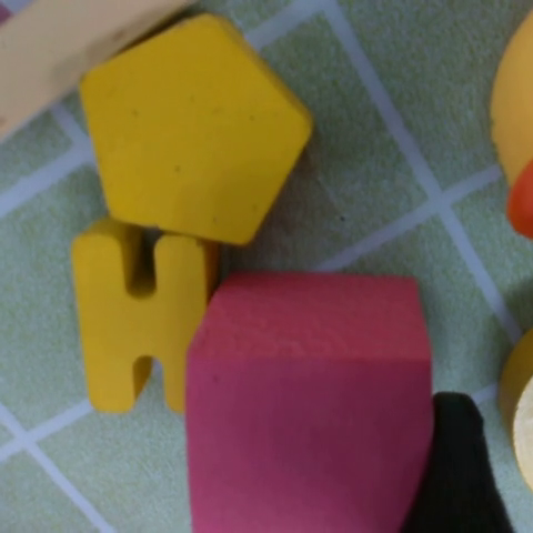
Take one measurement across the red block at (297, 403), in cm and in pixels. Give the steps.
Actual span ≈ 3.3 cm
Edge pixels: (185, 403), (432, 403)
Span in pixels = 432 − 185 = 247 px
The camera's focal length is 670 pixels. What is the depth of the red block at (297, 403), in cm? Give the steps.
Distance = focal length × actual span / span in pixels = 670 × 3.3 / 247 = 9.0 cm
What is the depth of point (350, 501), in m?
0.095
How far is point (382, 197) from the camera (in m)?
0.118
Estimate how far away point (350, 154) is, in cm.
11.5
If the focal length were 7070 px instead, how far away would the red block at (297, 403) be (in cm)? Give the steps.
Distance = focal length × actual span / span in pixels = 7070 × 3.3 / 247 = 94.5 cm
